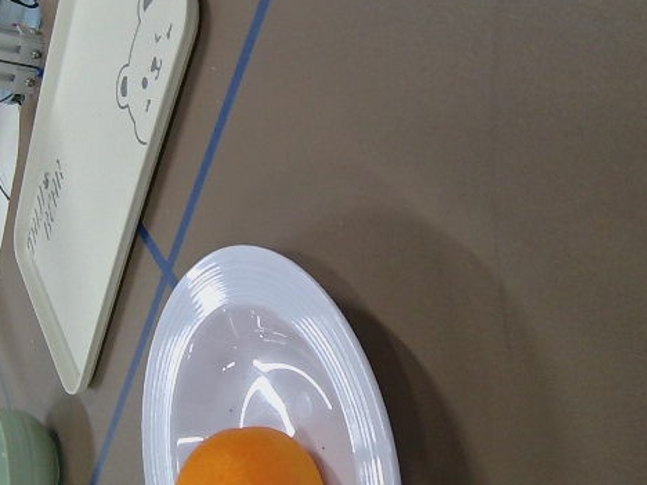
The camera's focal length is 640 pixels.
[request] What is the range offset of the spot at pixel x=149, y=459 behind the spot at pixel x=635, y=94?
[reply] Just about 180 mm.
[request] Which has more distance from the camera: the spot at pixel x=31, y=154 or the spot at pixel x=422, y=105?
[reply] It would be the spot at pixel x=31, y=154.
[request] By how much does the camera's distance to the spot at pixel x=134, y=192 exceed its distance to the spot at pixel x=338, y=113?
[reply] It's 149 mm deeper.
[request] From where this photo was taken, how far away is the spot at pixel x=467, y=377?
[reply] 254 mm, roughly.
